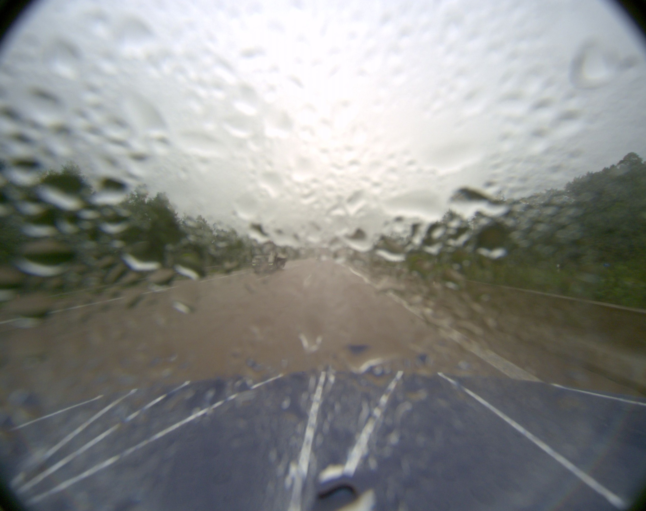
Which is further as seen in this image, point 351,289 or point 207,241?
point 207,241

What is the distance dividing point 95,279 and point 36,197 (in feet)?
33.8

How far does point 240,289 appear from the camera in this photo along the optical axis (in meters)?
12.1

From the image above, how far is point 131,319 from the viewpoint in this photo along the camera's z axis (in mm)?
6609

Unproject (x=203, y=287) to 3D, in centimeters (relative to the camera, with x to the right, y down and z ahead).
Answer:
(-708, 174, 1327)

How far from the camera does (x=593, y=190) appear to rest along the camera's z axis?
43712 millimetres

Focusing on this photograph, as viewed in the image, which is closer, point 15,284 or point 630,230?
point 15,284

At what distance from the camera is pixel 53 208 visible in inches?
884

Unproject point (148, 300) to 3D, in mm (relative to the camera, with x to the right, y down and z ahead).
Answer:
(-7538, 1806, 9751)

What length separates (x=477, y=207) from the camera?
2977 inches

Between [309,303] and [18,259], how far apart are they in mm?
25948

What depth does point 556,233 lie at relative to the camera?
45.5 metres

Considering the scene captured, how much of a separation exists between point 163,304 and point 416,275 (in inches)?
387

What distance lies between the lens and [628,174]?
39.1 metres

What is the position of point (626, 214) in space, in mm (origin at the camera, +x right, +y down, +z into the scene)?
(46027, -6646, 34516)

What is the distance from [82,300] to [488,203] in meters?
91.9

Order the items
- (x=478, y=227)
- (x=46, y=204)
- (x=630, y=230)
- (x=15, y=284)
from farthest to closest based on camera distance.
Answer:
(x=478, y=227) > (x=630, y=230) > (x=46, y=204) > (x=15, y=284)

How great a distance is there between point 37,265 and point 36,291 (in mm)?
5588

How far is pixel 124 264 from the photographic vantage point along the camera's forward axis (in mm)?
29910

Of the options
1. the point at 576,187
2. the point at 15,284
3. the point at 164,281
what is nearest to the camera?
the point at 164,281

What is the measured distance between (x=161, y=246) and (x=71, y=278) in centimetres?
1903

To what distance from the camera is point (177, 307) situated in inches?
318

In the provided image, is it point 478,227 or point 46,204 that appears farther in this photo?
point 478,227
